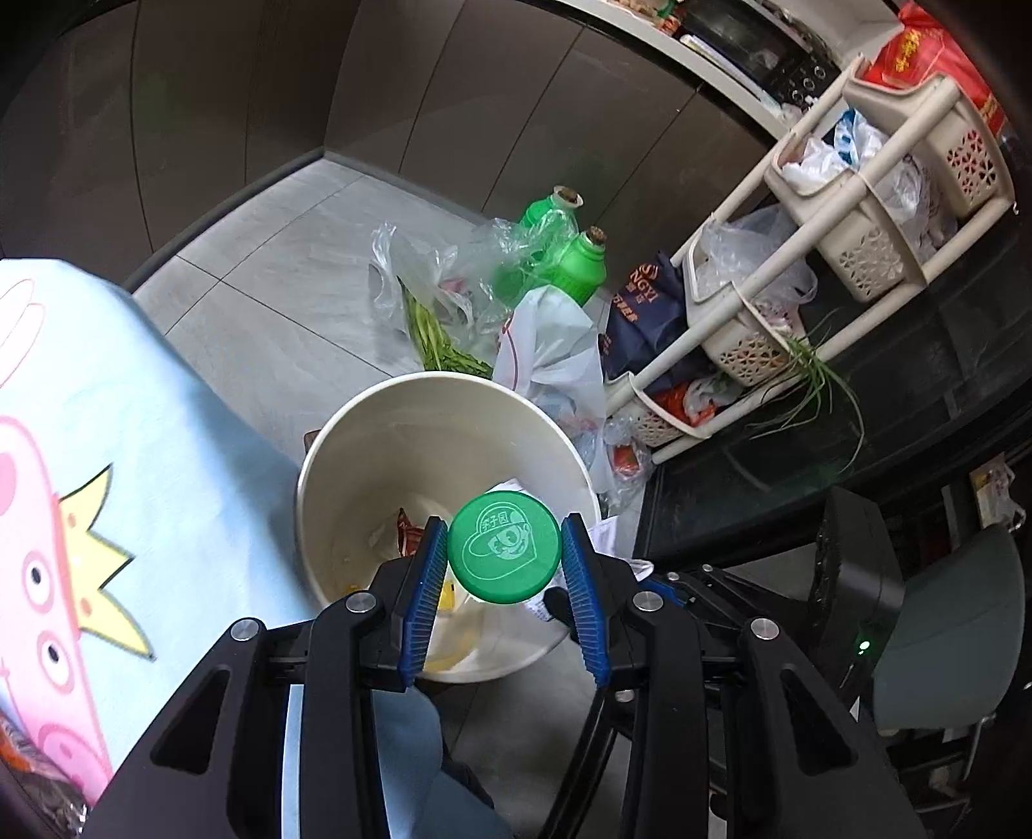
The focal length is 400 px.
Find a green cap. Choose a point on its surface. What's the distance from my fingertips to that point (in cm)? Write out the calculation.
Where the fingertips would meet: at (505, 537), depth ≈ 13.1 cm
Green cap: at (505, 546), depth ≈ 11.9 cm
Ahead = object depth - fingertip depth = 11.9 - 13.1 = -1.2 cm
Right of the fingertips ≈ 0.0 cm
Down from the fingertips ≈ 0.0 cm
Straight-line distance = √(ahead² + right² + down²) = √((-1.2)² + 0.0² + 0.0²) = 1.2 cm
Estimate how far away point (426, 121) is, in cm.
84.3
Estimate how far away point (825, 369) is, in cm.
45.5
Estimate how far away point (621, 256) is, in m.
1.032
